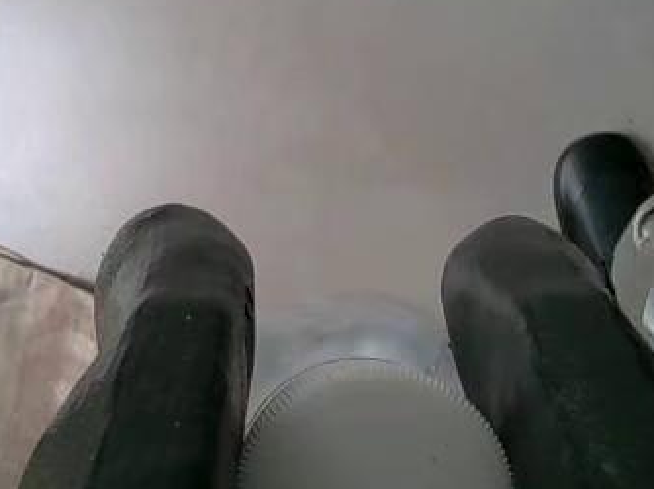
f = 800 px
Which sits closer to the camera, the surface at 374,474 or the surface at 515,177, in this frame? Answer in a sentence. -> The surface at 374,474 is closest.
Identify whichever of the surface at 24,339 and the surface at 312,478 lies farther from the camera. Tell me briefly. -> Looks like the surface at 24,339.
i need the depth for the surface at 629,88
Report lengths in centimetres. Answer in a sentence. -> It's about 58.8 cm away.
